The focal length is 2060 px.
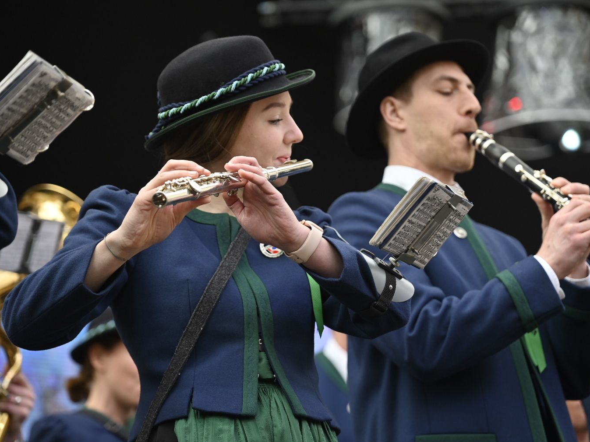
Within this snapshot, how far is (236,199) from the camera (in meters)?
4.70

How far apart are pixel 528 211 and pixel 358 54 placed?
6.95 ft

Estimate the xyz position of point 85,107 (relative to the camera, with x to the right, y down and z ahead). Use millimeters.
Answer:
(-530, -288, 5203)

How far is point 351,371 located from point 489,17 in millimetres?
5896

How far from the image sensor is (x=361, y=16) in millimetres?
11817

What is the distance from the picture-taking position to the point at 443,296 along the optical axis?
634cm

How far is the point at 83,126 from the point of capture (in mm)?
11273

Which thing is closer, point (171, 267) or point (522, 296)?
point (171, 267)

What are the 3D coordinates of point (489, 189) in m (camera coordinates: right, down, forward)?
(1.24, -0.20, 13.11)

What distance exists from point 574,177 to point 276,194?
8.94 m

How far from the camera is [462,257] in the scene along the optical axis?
6.82 m

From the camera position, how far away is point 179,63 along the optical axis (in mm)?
5191

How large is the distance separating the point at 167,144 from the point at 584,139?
6.92 m

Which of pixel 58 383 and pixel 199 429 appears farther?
pixel 58 383

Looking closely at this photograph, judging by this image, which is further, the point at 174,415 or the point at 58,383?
the point at 58,383

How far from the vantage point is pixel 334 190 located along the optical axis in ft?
41.6

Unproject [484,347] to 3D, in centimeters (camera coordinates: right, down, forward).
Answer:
(55, 37, 602)

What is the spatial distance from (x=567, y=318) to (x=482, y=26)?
6.83 metres

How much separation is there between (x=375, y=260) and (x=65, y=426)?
3.96 m

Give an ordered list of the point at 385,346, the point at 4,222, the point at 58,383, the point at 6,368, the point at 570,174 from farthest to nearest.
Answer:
the point at 570,174
the point at 58,383
the point at 6,368
the point at 385,346
the point at 4,222

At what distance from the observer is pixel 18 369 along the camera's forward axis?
7850 mm

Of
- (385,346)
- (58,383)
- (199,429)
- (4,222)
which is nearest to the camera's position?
(199,429)

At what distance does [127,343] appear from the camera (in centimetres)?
485
